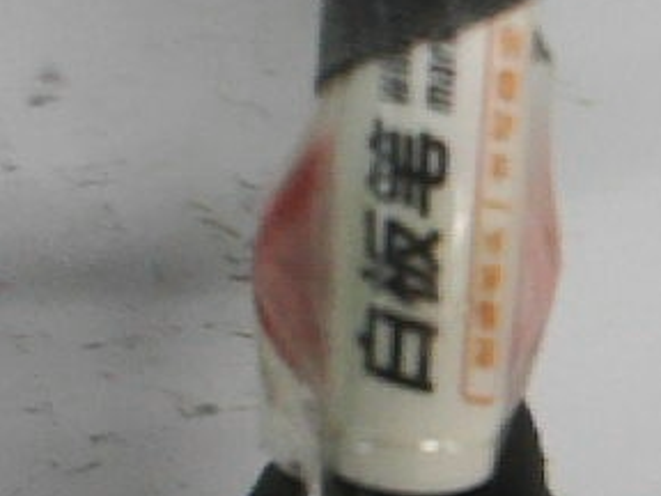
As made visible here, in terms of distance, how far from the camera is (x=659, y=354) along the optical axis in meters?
0.202

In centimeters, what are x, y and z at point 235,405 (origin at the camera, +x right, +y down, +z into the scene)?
(-1.8, 2.9, 20.8)

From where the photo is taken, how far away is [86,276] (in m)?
0.191

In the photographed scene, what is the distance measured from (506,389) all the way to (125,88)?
0.093 metres

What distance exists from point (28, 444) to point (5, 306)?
3.4 cm

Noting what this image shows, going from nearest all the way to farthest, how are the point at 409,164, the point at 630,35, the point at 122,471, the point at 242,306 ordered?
the point at 409,164
the point at 630,35
the point at 242,306
the point at 122,471

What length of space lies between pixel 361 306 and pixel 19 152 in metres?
0.099

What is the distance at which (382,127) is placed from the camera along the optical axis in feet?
0.292

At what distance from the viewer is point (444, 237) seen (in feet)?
0.295

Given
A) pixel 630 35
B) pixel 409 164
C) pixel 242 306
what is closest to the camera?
pixel 409 164

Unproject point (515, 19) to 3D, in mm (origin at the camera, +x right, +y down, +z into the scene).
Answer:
(14, -18, 87)

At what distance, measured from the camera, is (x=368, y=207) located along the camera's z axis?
0.298ft

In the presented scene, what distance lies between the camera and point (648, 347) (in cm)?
20.0

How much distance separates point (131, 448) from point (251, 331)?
0.124 feet

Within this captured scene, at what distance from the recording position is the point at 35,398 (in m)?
0.208

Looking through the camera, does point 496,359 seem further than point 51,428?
No

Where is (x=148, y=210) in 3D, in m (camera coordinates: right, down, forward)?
(-0.029, -0.006, 0.183)

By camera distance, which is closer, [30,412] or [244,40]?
[244,40]

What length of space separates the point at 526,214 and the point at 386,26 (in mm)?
20

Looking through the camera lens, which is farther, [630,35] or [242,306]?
[242,306]

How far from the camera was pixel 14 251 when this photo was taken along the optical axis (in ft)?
0.618

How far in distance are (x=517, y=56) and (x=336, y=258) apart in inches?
0.87

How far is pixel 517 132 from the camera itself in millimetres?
90
